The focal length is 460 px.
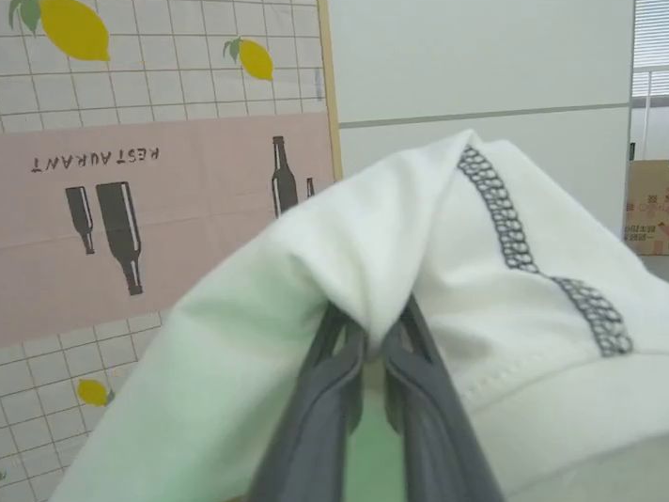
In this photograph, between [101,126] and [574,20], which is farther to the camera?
[574,20]

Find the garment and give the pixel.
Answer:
(552, 250)

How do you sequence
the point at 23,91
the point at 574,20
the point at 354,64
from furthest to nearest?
the point at 574,20, the point at 354,64, the point at 23,91

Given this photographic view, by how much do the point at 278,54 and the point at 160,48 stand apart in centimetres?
18.2

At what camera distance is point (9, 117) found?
25.13 inches

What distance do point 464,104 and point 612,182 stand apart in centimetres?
64.8

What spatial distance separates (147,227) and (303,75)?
359 mm

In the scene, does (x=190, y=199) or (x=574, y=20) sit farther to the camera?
(x=574, y=20)

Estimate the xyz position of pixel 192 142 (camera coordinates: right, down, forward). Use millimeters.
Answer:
(-225, -173, 739)

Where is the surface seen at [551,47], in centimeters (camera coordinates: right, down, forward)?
(55.9, -52.8, 116.5)

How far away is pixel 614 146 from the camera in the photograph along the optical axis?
53.89 inches

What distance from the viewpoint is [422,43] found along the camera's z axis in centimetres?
100.2

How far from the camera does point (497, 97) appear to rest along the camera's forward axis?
113.8 centimetres

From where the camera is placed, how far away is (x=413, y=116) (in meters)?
1.056

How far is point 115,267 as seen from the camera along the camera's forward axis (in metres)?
0.734

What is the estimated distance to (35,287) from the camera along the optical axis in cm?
69.5

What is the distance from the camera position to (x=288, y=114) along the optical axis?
79.1cm

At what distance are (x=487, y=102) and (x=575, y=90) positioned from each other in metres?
0.329

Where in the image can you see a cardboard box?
(657,210)
